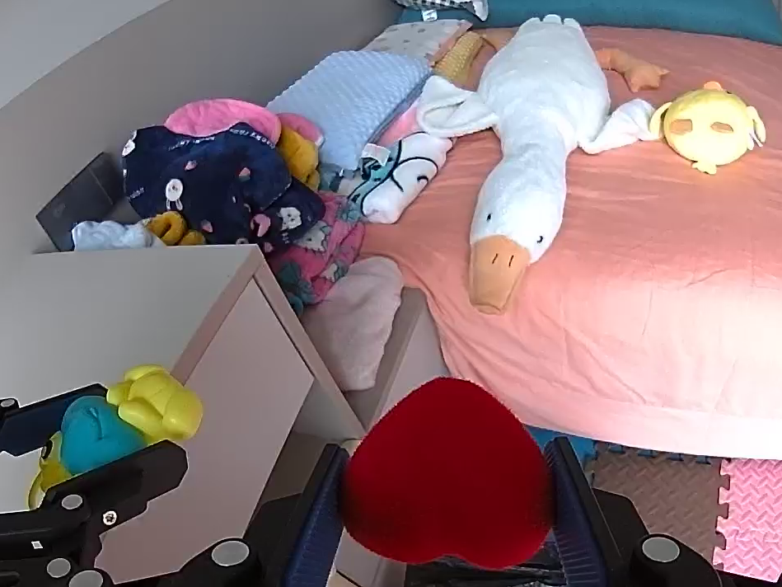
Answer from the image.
- Choose which is wider in reality, the soft red plush heart seen at <448, 475> or the yellow round plush seen at <709, 125>.
a. the soft red plush heart
b. the yellow round plush
- b
- left or right: which way does the soft red plush heart seen at <448, 475> go to reach the yellow round plush seen at <709, 125>?
a. left
b. right
- b
- Which way along the image's horizontal axis does the yellow round plush seen at <709, 125> need to go to meet the white goose plush seen at <545, 99>? Select left or right.
a. left
b. right
- a
- To reach the soft red plush heart seen at <448, 475>, which is stationary, would the yellow round plush seen at <709, 125> move closer to the camera or farther from the camera?
a. closer
b. farther
- a
- To end up at the soft red plush heart seen at <448, 475>, does the white goose plush seen at <545, 99> have to move farther from the camera or closer to it?
a. farther
b. closer
- b
